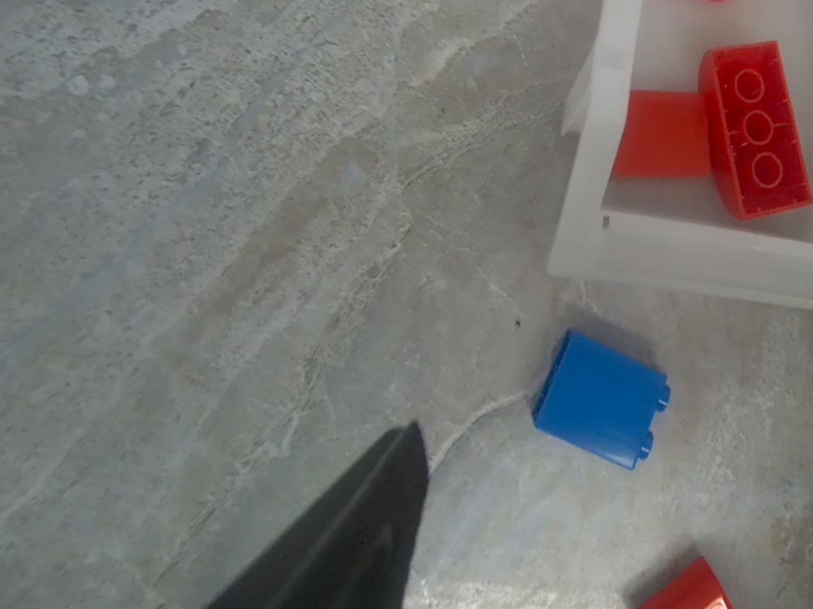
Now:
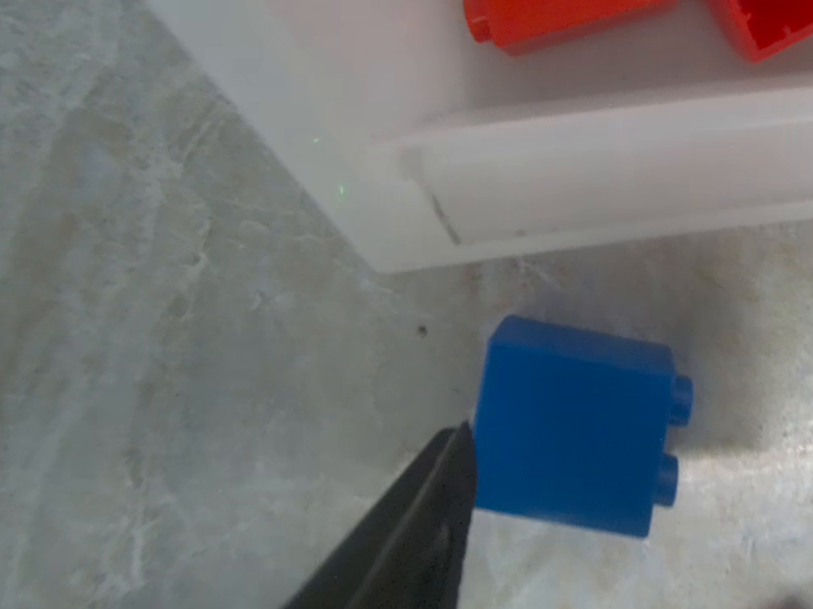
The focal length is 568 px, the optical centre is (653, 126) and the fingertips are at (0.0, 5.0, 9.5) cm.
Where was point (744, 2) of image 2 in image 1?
[741, 190]
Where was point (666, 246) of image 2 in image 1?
[671, 304]
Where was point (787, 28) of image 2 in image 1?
[759, 208]
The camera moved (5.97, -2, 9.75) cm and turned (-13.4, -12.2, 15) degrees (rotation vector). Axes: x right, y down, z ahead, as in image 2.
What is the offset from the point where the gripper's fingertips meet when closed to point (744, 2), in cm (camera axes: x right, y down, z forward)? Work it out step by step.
In image 1: (741, 190)
Lens distortion: small
Without the rotation = (741, 190) rotated by (13.4, 12.2, -15) degrees = (868, 14)
Shift in x = 868 − 744 = 124 px
Pixels from centre = 868 − 653 = 215 px
Depth = (focal length × move right − pixels from centre × move ahead) ÷ shift = (568 × 5.97 − 215 × 9.75) ÷ 124 = (3390.96 − 2096.25) ÷ 124 = 1294.71 ÷ 124 = 10.4 cm
Right of the camera ≈ 1.7 cm
Down from the camera ≈ -2.1 cm
From the fingertips = (right, down, depth) − fingertips = (1.7, -2.1, 10.4) − (0.0, 5.0, 9.5) = (1.7, -7.1, 0.9) cm
Between the fingers? no
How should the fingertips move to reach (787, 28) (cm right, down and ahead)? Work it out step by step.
In image 1: (759, 208)
Lens distortion: small
Without the rotation = (759, 208) rotated by (13.4, 12.2, -15) degrees = (892, 28)
Shift in x = 892 − 787 = 105 px
Pixels from centre = 892 − 653 = 239 px
Depth = (focal length × move right − pixels from centre × move ahead) ÷ shift = (568 × 5.97 − 239 × 9.75) ÷ 105 = (3390.96 − 2330.25) ÷ 105 = 1060.71 ÷ 105 = 10.1 cm
Right of the camera = (x − centre x) × depth ÷ focal length = (787 − 653) × 10.1 ÷ 568 = 2.4 cm
Down from the camera = (y − centre y) × depth ÷ focal length = (28 − 126) × 10.1 ÷ 568 = -1.7 cm
From the fingertips = (right, down, depth) − fingertips = (2.4, -1.7, 10.1) − (0.0, 5.0, 9.5) = (2.4, -6.7, 0.6) cm
Between the fingers? no
